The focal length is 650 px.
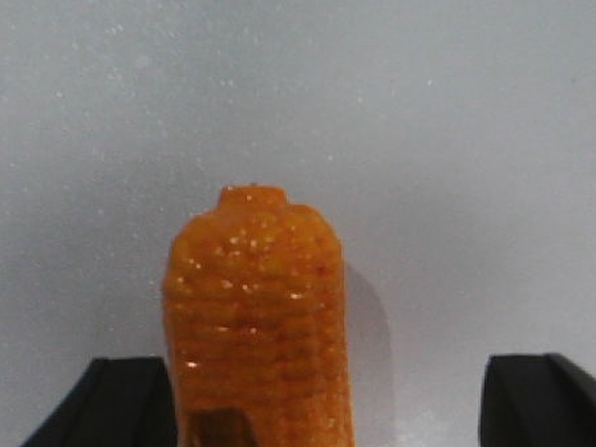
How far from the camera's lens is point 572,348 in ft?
0.605

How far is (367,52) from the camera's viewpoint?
19.4 cm

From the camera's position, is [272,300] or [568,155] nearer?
[272,300]

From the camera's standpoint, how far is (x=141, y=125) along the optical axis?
19.4cm

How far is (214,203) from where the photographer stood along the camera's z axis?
192 mm

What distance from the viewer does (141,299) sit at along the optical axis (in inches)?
7.48

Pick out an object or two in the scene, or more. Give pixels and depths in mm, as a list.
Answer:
- corn [264, 393]: 140 mm

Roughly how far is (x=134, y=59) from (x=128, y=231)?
0.168 ft

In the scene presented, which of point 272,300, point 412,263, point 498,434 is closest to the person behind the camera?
point 498,434

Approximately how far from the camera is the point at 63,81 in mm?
197

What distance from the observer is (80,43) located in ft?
0.648

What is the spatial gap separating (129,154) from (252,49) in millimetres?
48

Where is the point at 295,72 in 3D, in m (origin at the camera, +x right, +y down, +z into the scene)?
(-0.001, -0.045, 0.194)

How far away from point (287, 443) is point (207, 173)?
8.4 centimetres

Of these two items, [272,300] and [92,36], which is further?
[92,36]

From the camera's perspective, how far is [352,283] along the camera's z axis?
0.617 ft

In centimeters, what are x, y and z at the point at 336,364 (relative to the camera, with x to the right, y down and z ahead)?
(0.9, 3.2, 14.8)

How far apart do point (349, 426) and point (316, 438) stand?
1.4cm
